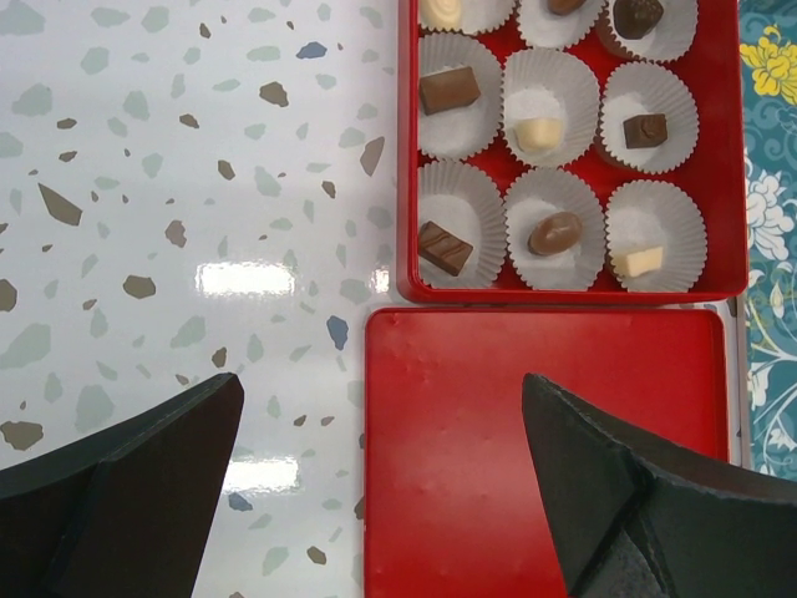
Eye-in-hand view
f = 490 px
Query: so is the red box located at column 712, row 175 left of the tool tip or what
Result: nope
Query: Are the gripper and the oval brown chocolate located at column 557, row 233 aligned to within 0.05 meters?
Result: nope
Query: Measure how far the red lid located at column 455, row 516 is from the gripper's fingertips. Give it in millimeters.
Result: 201 millimeters
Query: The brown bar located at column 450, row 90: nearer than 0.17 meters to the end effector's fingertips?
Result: nope
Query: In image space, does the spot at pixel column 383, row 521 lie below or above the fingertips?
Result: below
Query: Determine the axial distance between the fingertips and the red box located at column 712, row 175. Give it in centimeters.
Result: 18.1 centimeters
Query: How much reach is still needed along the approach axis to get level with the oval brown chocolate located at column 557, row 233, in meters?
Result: 0.155 meters
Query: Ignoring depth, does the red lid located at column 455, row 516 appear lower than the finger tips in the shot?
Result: yep
